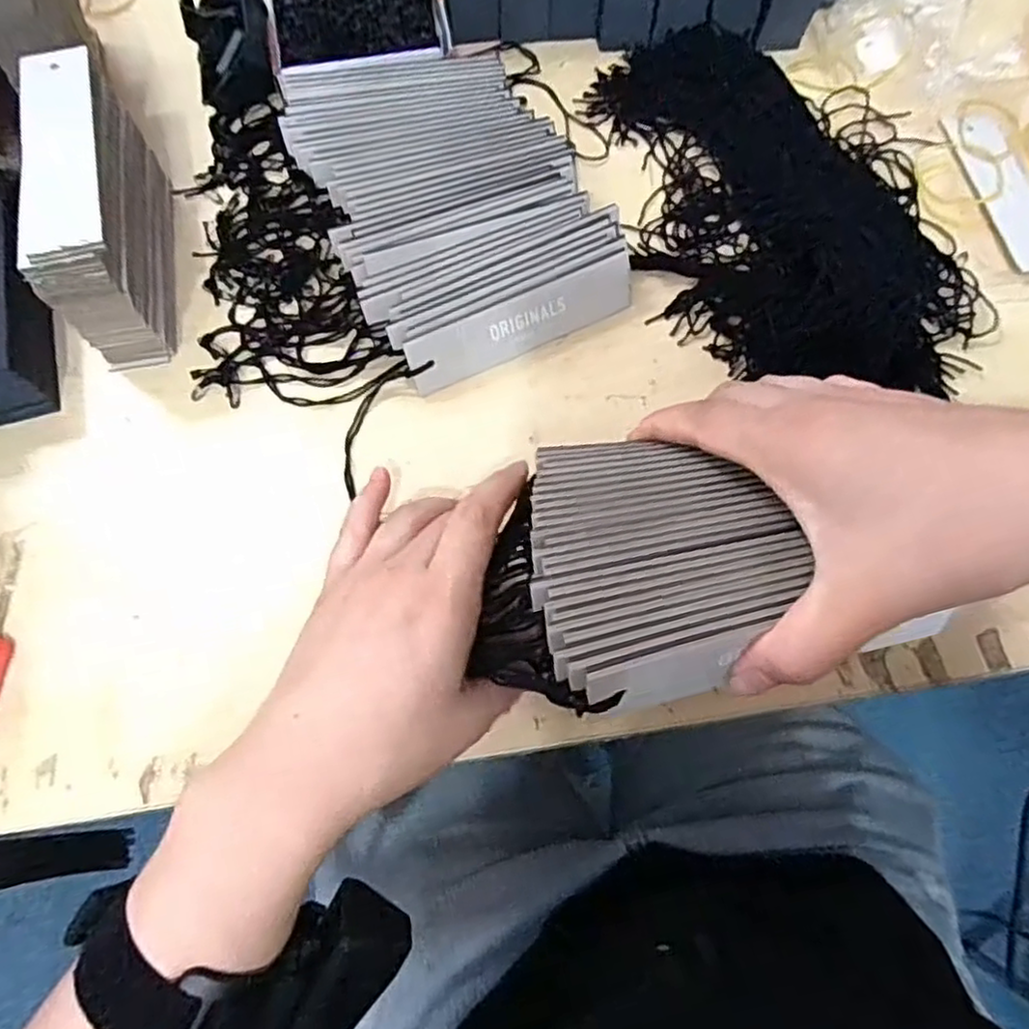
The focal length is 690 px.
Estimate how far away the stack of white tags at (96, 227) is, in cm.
34.3
